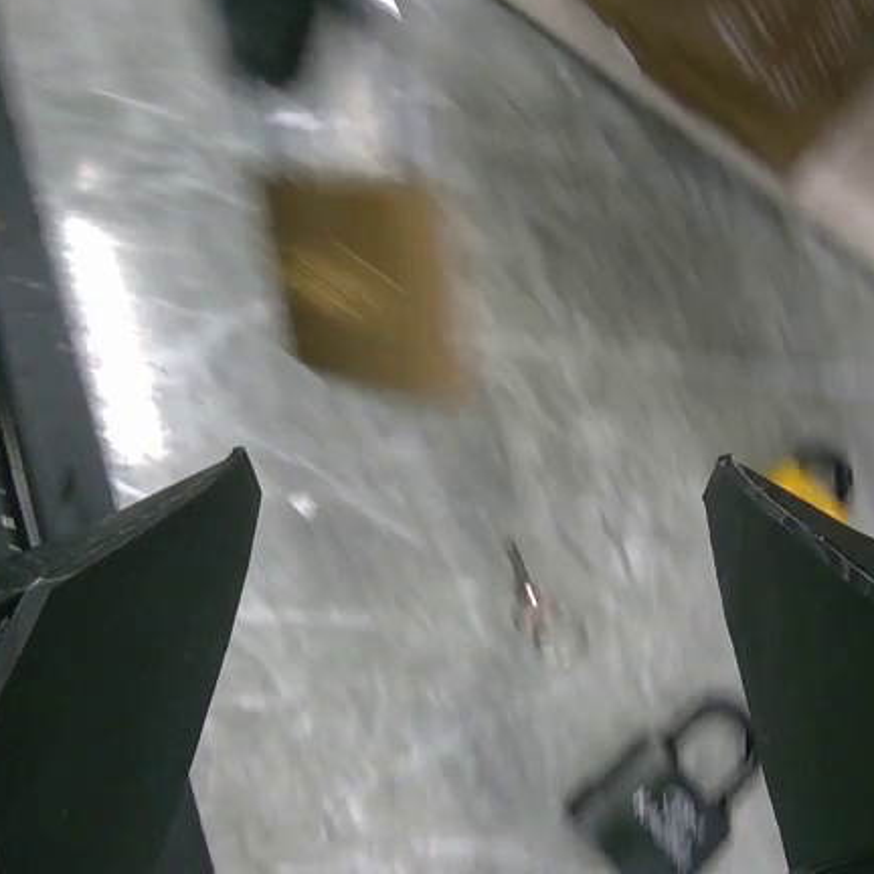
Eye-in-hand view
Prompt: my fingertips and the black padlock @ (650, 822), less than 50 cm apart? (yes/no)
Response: yes

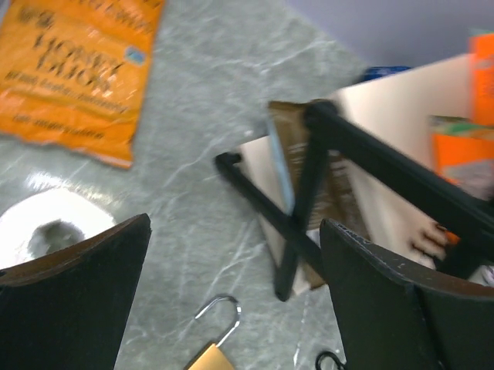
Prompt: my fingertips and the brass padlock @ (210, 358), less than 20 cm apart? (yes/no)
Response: no

